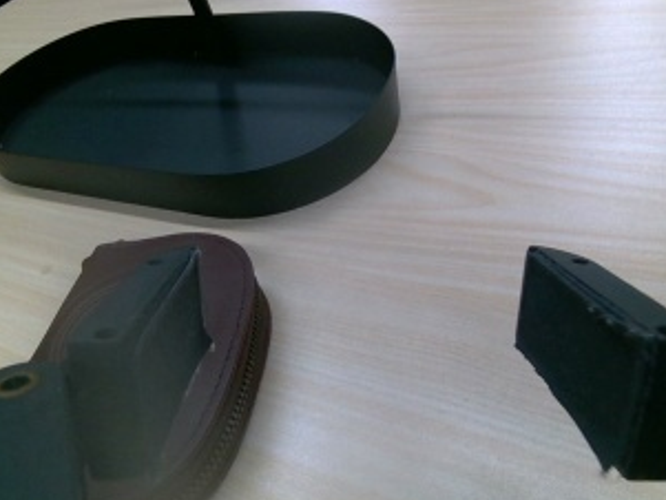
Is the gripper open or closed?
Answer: The gripper is open.
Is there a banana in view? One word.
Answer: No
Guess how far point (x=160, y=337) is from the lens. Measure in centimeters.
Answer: 7.8 centimetres from the camera.
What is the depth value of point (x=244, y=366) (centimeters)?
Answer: Approximately 16.3 centimetres.
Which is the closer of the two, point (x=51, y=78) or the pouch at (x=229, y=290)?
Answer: Looks like the pouch at (x=229, y=290).
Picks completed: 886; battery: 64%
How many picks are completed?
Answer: 886 picks
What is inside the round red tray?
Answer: The tray is black with an elongated, rounded shape, not round and red, and it looks empty.
